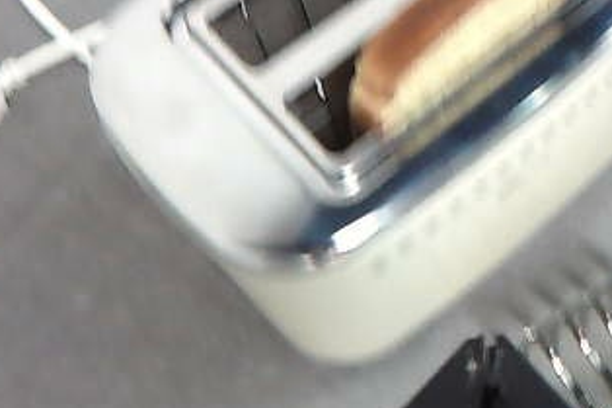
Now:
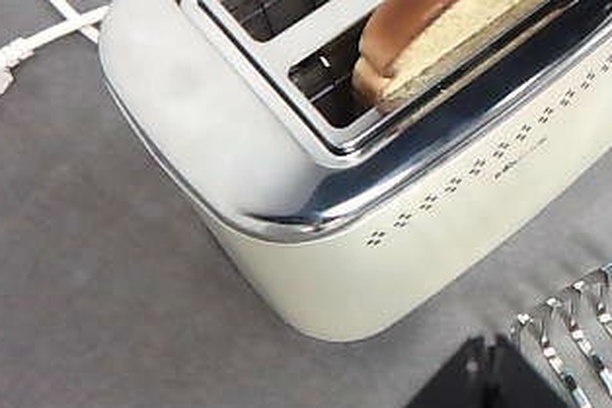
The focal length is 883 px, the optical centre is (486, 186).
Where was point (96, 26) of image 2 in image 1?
[89, 52]
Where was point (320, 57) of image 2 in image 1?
[315, 80]
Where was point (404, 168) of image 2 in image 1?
[404, 194]
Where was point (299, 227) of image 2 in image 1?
[299, 257]
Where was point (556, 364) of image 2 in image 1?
[565, 376]
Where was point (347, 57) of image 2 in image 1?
[343, 78]
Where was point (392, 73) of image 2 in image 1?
[389, 98]
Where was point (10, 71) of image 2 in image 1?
[5, 102]
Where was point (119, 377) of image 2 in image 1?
[124, 404]
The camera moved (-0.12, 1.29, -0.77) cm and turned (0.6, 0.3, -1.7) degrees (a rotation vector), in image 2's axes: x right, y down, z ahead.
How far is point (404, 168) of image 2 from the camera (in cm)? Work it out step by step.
Same point in image 1: (404, 194)
Lens distortion: small
With the camera's turn undone = (404, 194) rotated by (-0.6, -0.3, 1.7) degrees = (399, 201)
Disparity in y = 201 − 168 = 33 px
Pixels from centre = 201 − 186 = 15 px
Depth = (focal length × move down − pixels from centre × move ahead) ÷ disparity = (883 × 1.29 − 15 × (-0.77)) ÷ 33 = (1139.07 − (-11.55)) ÷ 33 = 1150.62 ÷ 33 = 34.9 cm
